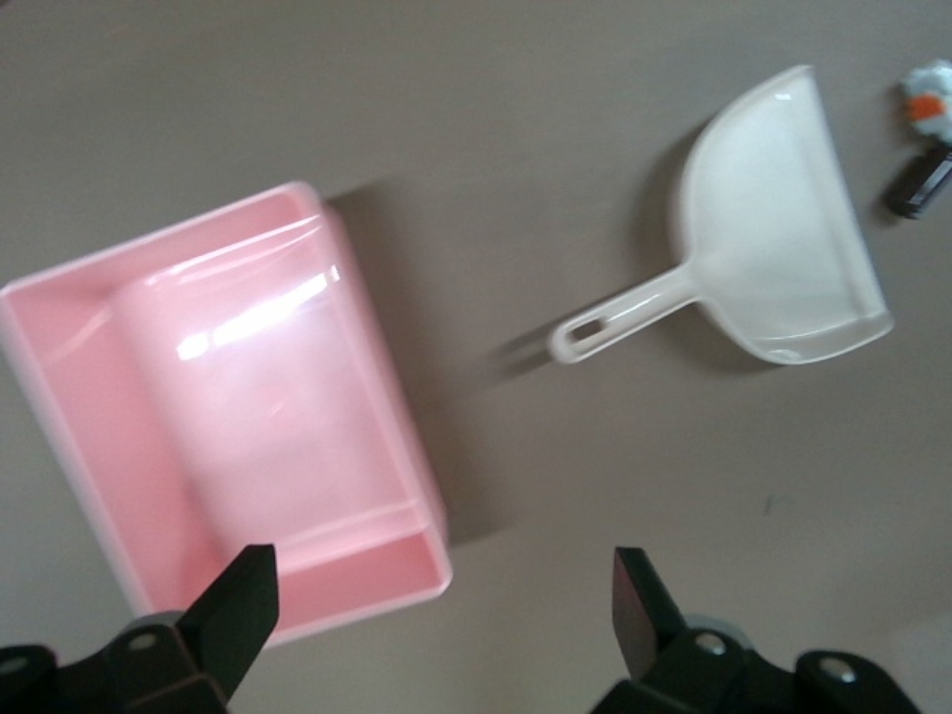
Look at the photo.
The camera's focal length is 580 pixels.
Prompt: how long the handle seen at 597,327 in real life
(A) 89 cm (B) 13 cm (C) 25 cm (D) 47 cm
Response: (B) 13 cm

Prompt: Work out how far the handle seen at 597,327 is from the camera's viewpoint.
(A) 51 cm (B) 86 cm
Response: (A) 51 cm

